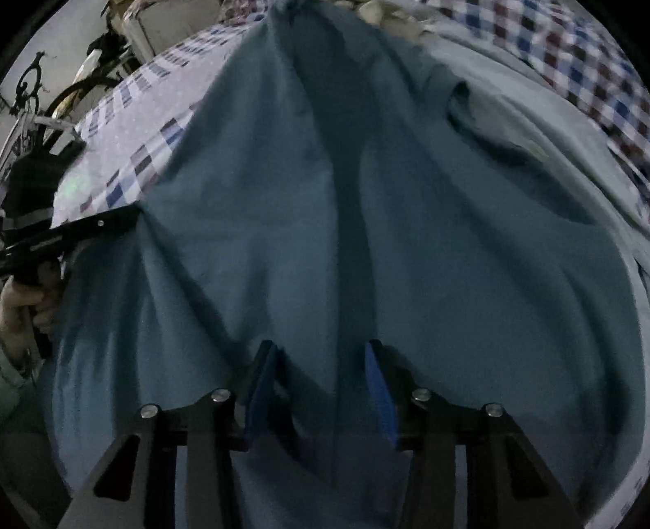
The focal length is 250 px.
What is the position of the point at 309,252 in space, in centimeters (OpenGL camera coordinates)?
(-0.8, 0.6, -13.0)

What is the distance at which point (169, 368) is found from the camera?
0.12 meters

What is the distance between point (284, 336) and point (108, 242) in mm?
184

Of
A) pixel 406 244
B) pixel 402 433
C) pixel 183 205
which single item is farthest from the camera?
pixel 183 205

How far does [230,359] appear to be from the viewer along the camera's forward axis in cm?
11.6

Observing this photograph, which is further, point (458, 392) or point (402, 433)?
point (458, 392)

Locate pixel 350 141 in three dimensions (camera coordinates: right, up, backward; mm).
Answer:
(16, 76, -144)

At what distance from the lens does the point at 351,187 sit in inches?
5.47

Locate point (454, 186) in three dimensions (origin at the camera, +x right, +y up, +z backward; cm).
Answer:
(7.6, 4.7, -13.0)

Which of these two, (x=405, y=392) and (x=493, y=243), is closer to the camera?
(x=405, y=392)

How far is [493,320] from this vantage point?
10.6 cm

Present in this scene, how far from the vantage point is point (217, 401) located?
0.07 m

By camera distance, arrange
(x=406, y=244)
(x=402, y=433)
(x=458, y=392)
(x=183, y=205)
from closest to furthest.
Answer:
(x=402, y=433) → (x=458, y=392) → (x=406, y=244) → (x=183, y=205)

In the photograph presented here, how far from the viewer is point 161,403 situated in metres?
0.11

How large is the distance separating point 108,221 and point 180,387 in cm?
16.3

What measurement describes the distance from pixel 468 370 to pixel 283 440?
0.313ft

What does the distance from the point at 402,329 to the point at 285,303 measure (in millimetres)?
59

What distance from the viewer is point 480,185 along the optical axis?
0.13 m

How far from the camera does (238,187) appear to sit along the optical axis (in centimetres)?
14.8

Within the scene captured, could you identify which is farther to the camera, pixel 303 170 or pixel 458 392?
pixel 303 170

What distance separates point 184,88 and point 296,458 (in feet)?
1.53

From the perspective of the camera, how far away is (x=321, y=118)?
0.14 m

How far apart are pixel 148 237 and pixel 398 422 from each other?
195mm
